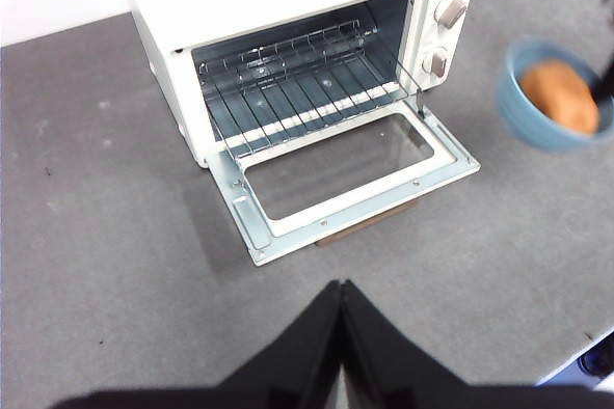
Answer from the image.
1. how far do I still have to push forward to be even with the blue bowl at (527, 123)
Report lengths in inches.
13.1 in
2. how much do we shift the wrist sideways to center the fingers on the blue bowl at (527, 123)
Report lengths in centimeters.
right by 17.2 cm
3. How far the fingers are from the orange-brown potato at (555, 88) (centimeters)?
40.0 cm
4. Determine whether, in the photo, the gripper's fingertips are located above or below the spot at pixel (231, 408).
above
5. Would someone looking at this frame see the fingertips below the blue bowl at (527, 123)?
yes
